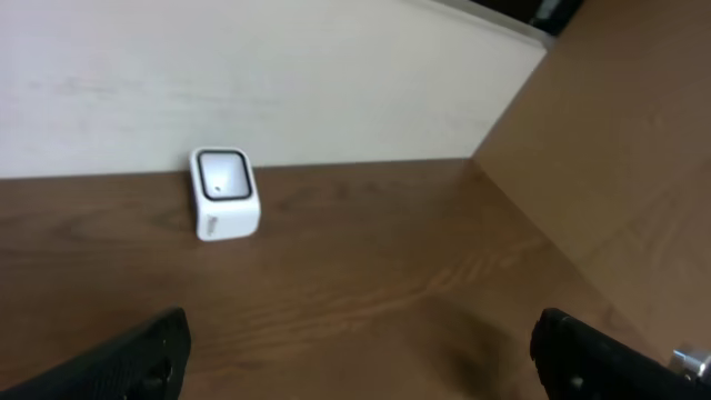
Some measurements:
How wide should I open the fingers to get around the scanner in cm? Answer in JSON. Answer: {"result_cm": 8.6}
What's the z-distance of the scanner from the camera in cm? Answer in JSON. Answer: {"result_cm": 51.6}
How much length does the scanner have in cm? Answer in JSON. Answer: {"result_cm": 13.6}
